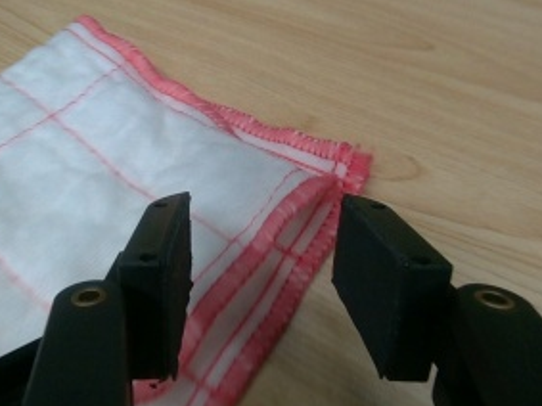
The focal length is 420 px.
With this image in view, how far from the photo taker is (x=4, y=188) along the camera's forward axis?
0.14 meters

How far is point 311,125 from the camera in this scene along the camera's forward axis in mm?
163

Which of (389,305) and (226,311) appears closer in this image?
(389,305)

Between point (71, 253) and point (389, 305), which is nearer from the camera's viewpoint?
point (389, 305)

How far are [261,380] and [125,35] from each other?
161 millimetres

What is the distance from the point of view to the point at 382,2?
0.657 feet

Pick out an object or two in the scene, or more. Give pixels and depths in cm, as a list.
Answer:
- cloth (56, 182): 14.3 cm

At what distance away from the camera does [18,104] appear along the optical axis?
16.0 cm

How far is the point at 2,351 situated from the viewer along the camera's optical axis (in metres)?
0.10

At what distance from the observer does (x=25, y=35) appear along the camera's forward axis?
18.8cm

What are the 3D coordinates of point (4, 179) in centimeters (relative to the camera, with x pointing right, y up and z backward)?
(-9.7, 0.9, -14.2)

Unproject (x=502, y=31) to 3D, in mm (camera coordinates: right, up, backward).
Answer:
(98, 73, -190)

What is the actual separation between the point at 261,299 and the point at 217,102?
8.3cm

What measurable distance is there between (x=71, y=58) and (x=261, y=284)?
12.8 centimetres

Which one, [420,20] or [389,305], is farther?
[420,20]

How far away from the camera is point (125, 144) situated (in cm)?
15.3

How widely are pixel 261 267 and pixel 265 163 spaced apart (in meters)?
0.04

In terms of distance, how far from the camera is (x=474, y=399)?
0.214 ft
